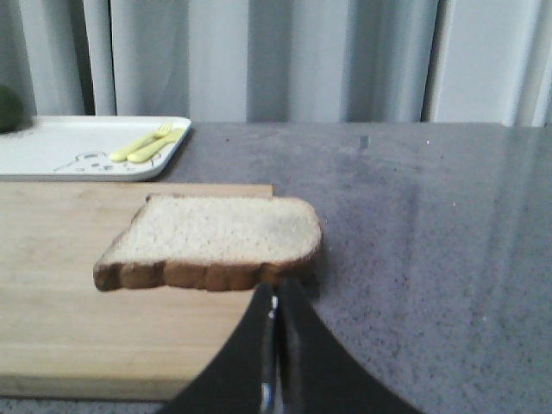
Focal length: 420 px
Order the spot at pixel (x=352, y=91) and the spot at pixel (x=392, y=215) by distance to the camera: which is closest?
=> The spot at pixel (x=392, y=215).
Depth estimate for the spot at pixel (x=67, y=288), please. Answer in centimeters. A rough figure will do.
=> 26 cm.
How far does the spot at pixel (x=418, y=84) lie from the point of view of this shot (centimeters)? A rough figure will do.
=> 70 cm.
Depth-wise, which is further back, the spot at pixel (x=169, y=160) or the spot at pixel (x=40, y=176)?
=> The spot at pixel (x=169, y=160).
What's the distance to the spot at pixel (x=140, y=151) from the camera position (centimeters)? A rough figure will do.
=> 54 cm.
